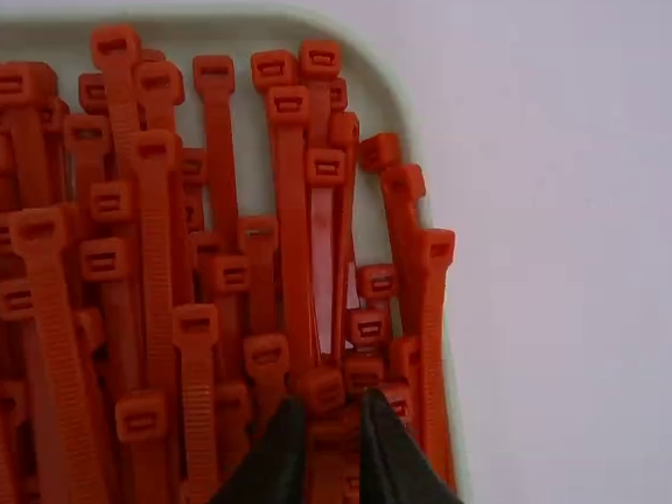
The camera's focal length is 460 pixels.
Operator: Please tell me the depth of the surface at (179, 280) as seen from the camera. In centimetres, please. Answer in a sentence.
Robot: The estimated depth of the surface at (179, 280) from the camera is 9.3 cm.
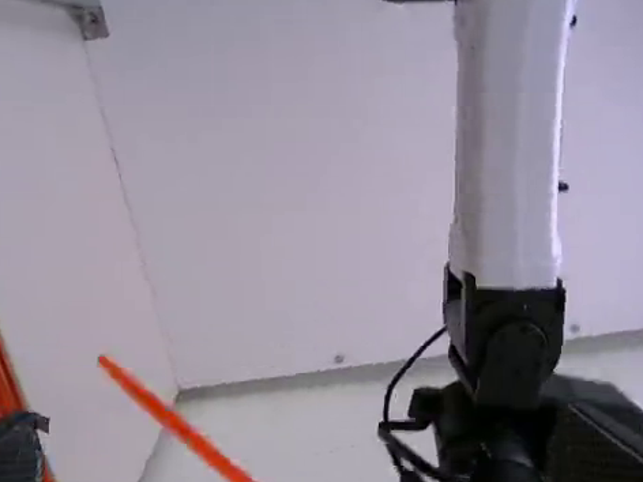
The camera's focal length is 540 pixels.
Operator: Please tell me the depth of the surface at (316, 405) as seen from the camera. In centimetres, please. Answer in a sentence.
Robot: The estimated depth of the surface at (316, 405) from the camera is 91.0 cm.
